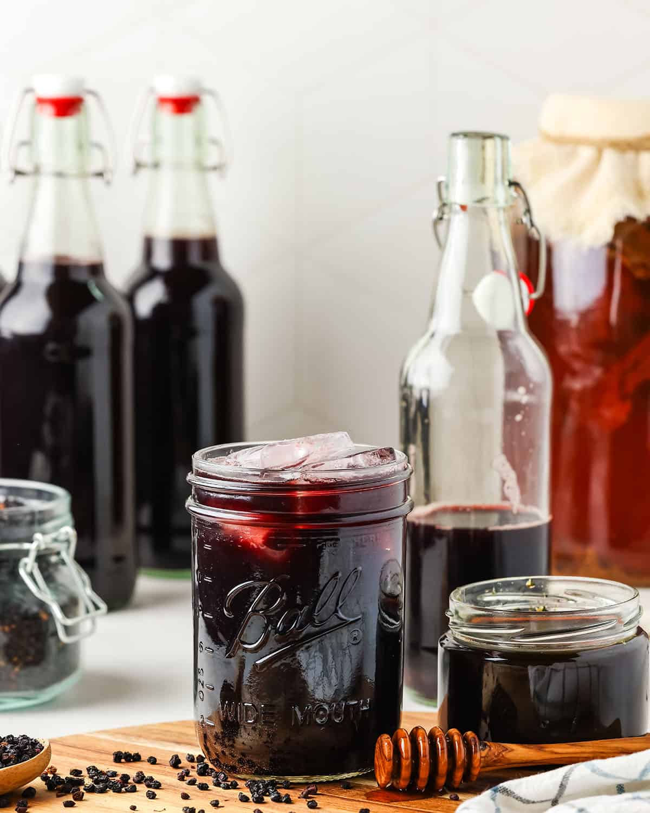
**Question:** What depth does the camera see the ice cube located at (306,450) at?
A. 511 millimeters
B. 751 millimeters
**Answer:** B.

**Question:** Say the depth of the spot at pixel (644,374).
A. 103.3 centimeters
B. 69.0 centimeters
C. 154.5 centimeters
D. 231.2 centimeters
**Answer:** A.

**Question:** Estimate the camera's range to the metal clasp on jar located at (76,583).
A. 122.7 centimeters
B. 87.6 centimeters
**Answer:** B.

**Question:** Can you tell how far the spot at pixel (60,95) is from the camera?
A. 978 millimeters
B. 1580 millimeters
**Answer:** A.

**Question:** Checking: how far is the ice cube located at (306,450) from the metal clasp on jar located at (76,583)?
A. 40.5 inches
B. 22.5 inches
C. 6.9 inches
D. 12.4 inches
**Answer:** C.

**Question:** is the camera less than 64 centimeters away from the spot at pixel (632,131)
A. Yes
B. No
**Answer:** B.

